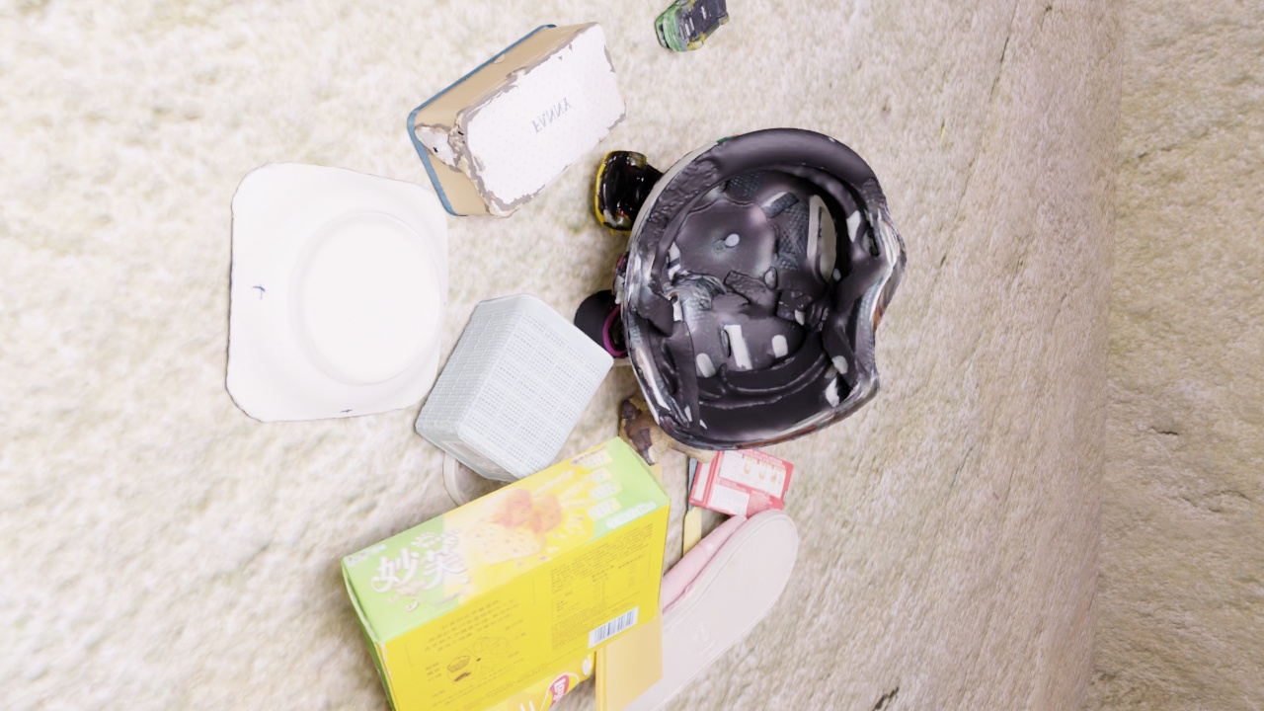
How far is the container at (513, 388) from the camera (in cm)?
65.8
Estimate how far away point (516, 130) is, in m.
0.639
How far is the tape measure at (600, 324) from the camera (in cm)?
78.6
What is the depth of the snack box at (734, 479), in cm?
98.3
